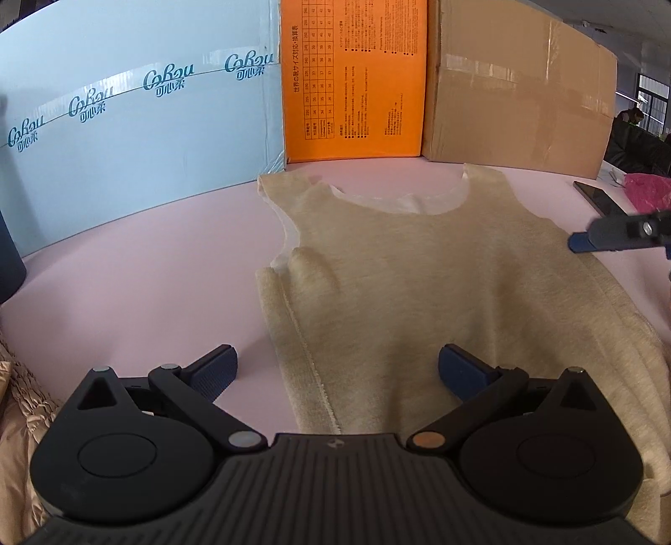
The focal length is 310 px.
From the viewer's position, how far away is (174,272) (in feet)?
0.71

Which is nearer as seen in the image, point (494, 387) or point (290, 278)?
point (494, 387)

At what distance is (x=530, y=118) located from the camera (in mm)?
379

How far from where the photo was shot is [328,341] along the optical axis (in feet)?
0.53

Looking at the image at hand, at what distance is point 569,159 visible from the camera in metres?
0.43

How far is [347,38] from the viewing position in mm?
318

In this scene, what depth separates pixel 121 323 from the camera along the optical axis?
0.17m

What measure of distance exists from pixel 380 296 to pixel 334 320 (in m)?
0.03

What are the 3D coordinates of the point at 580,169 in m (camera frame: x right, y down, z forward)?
(0.465, -0.200, 0.439)

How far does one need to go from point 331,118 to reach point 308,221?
0.20m

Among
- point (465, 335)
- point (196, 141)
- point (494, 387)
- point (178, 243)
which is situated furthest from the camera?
point (196, 141)

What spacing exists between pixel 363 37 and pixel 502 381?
413 millimetres

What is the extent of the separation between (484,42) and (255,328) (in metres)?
0.45

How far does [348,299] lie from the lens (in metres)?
0.19

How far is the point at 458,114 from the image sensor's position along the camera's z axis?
14.63 inches

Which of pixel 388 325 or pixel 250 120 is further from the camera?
pixel 250 120

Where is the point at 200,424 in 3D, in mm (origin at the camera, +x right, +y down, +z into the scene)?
(-33, 36, 65)

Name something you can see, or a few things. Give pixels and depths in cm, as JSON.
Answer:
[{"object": "light blue box", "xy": [126, 108], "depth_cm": 23.3}, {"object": "pink table", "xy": [146, 272], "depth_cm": 21.6}, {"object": "phone", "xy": [600, 198], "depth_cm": 35.8}, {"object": "orange box", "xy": [352, 79], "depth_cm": 35.3}, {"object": "cardboard box", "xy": [520, 92], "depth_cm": 35.2}]
